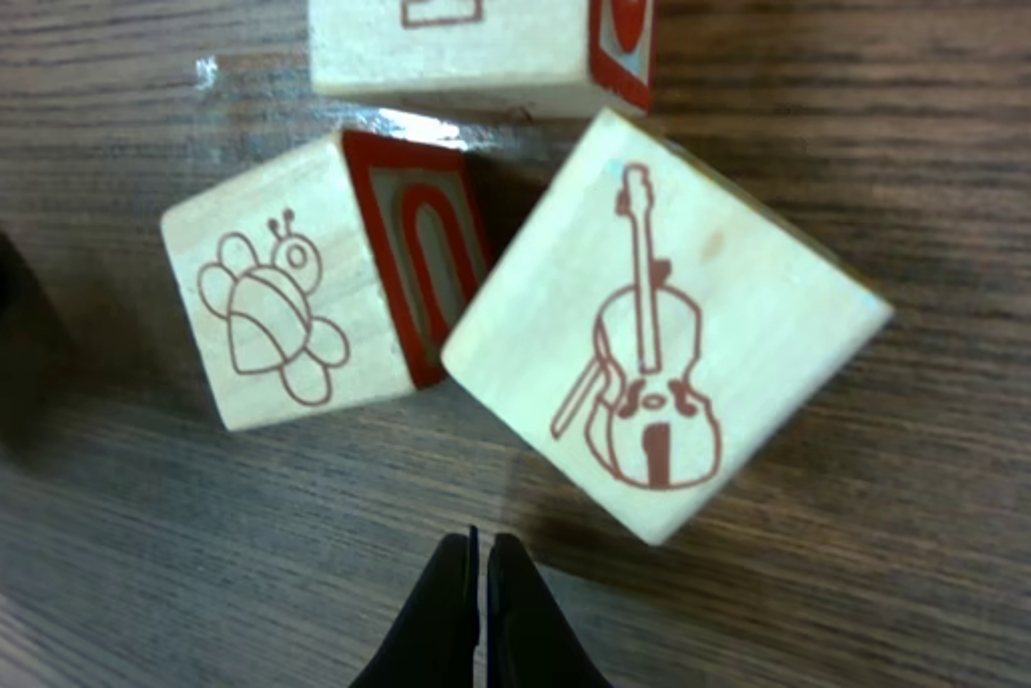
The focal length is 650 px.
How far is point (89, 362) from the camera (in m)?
0.142
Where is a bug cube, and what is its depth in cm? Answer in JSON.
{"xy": [329, 255], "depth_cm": 7.1}
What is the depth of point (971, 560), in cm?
7.7
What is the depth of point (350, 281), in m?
0.071
